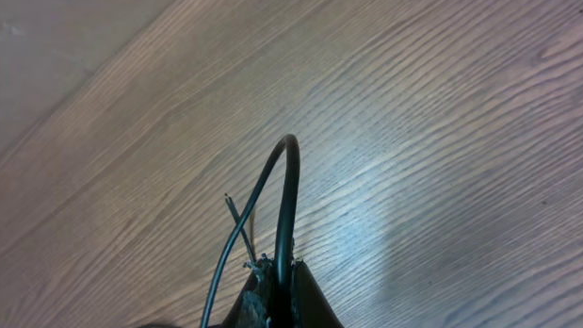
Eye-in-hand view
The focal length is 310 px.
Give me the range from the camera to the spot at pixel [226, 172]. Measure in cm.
approximately 39.3 cm

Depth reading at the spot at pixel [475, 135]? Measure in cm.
approximately 31.1 cm

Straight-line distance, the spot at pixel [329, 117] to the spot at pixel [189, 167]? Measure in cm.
approximately 19.7 cm

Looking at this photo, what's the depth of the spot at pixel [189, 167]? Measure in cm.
approximately 41.1 cm

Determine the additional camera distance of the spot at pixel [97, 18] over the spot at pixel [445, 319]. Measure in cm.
approximately 13.9 cm

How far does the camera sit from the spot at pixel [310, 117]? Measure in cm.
approximately 36.9 cm

